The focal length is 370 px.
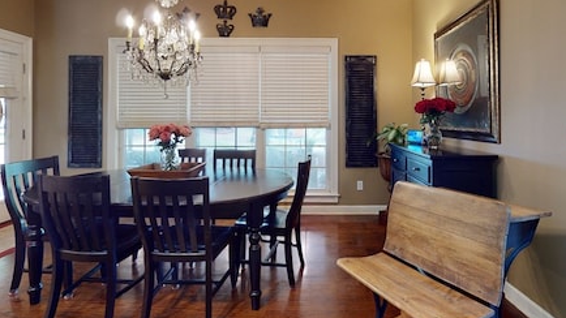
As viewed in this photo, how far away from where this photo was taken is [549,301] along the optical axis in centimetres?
199

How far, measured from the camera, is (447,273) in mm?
1733

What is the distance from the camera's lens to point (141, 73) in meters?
4.55

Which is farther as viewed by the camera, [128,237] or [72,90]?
[72,90]

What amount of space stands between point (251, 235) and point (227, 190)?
1.06 feet

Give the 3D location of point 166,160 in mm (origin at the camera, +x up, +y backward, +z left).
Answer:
(-11, -2830, 849)

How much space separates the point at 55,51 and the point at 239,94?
2.29 meters

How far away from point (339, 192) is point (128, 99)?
2859mm

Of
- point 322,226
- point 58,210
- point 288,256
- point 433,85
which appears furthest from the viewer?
point 322,226

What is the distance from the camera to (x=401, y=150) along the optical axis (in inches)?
127

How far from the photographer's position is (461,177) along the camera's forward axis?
2.47m

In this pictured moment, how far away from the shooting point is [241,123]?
15.4ft

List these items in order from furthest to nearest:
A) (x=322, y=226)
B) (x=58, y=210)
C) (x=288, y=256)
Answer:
(x=322, y=226) → (x=288, y=256) → (x=58, y=210)

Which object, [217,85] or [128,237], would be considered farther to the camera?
[217,85]

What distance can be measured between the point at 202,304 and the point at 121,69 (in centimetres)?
334

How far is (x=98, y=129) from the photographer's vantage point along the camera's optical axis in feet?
15.6

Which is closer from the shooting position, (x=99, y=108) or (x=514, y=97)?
(x=514, y=97)

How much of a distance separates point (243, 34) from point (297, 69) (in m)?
0.81

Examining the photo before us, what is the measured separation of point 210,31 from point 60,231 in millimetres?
3170

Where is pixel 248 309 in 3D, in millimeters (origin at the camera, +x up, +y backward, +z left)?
(-955, -2432, 212)

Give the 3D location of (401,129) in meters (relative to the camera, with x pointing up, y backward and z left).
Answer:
(0.32, -3.90, -1.27)

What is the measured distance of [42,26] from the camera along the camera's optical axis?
4.74 meters

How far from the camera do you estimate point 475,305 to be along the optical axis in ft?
5.04
